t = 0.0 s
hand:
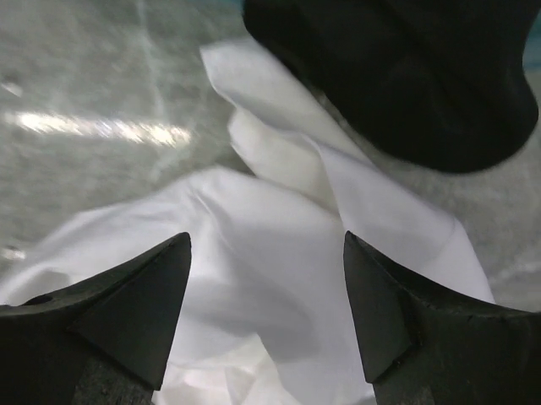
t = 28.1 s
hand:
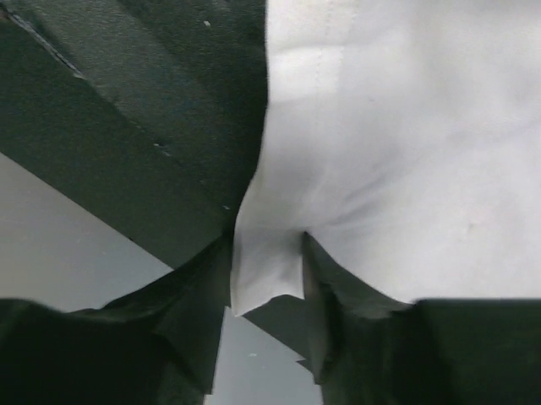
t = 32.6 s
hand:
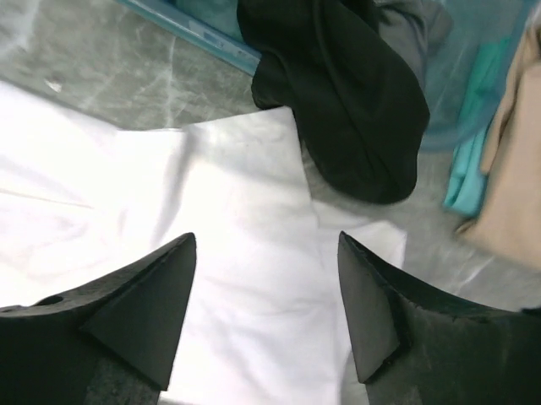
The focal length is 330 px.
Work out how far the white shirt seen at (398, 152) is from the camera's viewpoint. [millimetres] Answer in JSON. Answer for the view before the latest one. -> {"answer_mm": 117}
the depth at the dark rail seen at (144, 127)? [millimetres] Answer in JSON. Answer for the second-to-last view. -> {"answer_mm": 114}
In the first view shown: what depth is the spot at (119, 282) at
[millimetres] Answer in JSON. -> {"answer_mm": 89}
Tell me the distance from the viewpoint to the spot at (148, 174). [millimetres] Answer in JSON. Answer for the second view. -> {"answer_mm": 128}
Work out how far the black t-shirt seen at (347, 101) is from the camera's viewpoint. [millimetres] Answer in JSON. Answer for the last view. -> {"answer_mm": 218}
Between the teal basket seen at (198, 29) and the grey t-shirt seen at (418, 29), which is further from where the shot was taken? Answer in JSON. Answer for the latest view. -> {"answer": "grey t-shirt"}
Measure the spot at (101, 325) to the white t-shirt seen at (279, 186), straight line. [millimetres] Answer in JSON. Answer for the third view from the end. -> {"answer_mm": 154}
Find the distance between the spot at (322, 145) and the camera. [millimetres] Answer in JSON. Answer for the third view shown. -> {"answer_mm": 243}
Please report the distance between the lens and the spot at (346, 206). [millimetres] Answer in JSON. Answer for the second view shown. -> {"answer_mm": 133}
